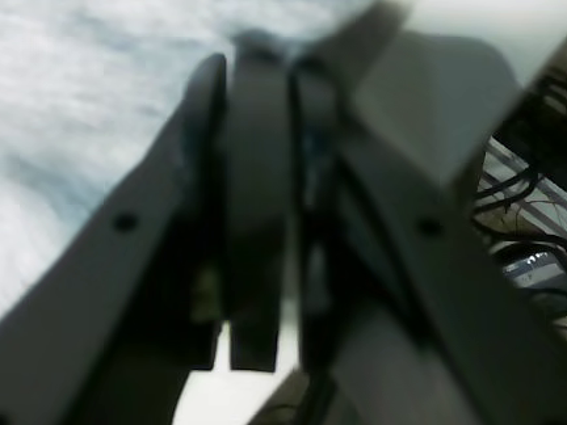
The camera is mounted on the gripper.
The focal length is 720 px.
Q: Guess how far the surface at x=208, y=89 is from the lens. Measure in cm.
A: 10.3 cm.
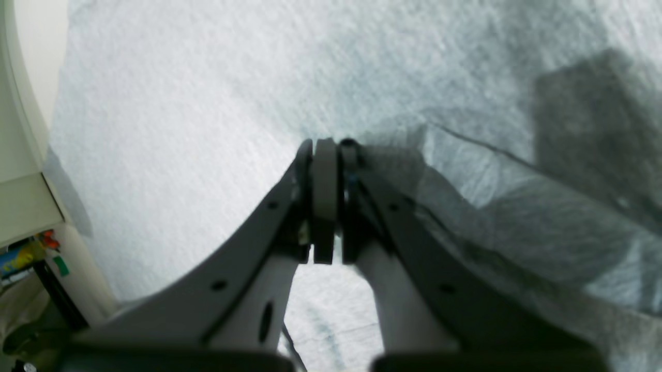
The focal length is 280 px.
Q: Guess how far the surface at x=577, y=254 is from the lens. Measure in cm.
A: 9.9 cm.
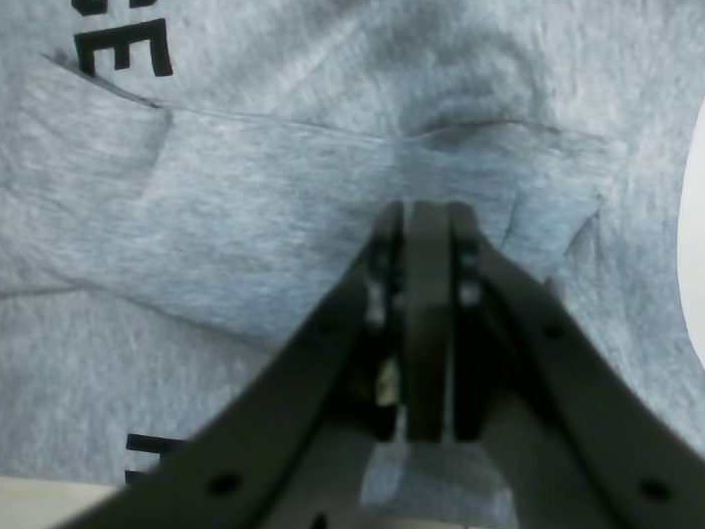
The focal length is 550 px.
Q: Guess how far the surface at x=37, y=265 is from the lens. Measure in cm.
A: 22.9 cm.
